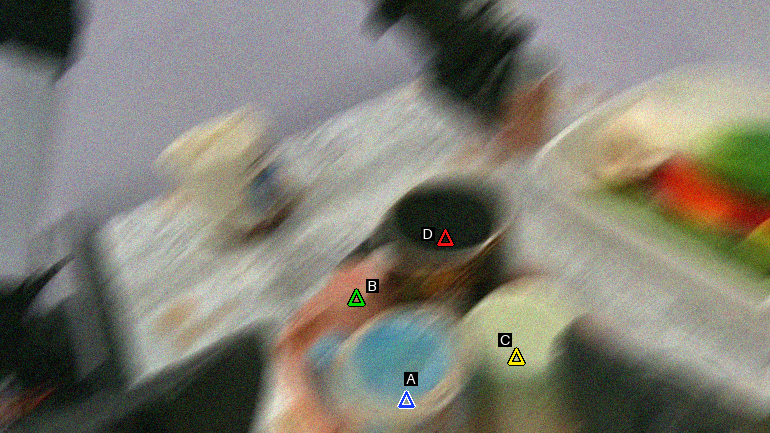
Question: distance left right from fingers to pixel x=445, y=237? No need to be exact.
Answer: 2 centimetres to the right

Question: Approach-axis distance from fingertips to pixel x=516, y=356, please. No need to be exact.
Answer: 9 centimetres

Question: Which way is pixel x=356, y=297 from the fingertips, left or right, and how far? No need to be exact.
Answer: 4 centimetres to the left

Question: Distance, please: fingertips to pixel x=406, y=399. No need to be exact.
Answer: 15 centimetres

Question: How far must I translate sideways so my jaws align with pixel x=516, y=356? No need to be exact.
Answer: 6 centimetres to the right

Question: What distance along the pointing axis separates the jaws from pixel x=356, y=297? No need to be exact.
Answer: 15 centimetres

